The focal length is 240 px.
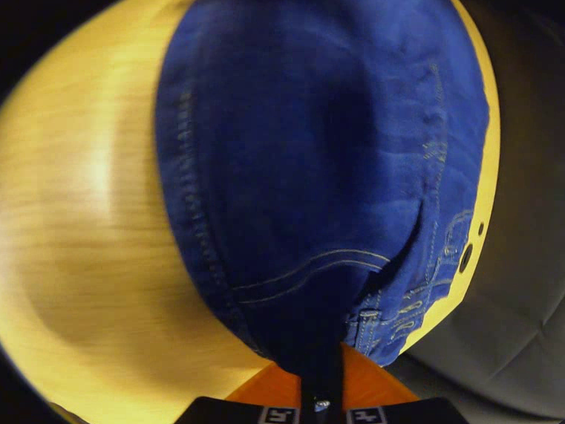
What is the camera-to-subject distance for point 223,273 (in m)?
0.097

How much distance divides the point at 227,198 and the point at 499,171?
564 mm

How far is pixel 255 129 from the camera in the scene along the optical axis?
9.0cm

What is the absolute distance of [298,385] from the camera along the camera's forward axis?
0.255 feet

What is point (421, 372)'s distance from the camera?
400mm

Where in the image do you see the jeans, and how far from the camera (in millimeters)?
(316,148), 105 millimeters

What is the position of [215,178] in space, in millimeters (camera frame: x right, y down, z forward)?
(-26, -15, 89)

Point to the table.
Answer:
(79,260)

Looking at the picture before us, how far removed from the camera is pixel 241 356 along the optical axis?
0.378 ft

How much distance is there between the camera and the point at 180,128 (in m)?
0.078

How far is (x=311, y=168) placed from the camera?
105 mm

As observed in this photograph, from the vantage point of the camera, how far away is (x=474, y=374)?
12.09 inches

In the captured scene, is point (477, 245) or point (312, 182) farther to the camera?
point (477, 245)

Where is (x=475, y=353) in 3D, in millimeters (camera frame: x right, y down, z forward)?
(457, 381, 331)

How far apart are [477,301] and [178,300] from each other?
0.591 metres

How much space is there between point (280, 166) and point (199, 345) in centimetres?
10.8

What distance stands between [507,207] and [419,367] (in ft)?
1.674

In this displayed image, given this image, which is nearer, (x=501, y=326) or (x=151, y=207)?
(x=151, y=207)

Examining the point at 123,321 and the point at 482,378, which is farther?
the point at 482,378
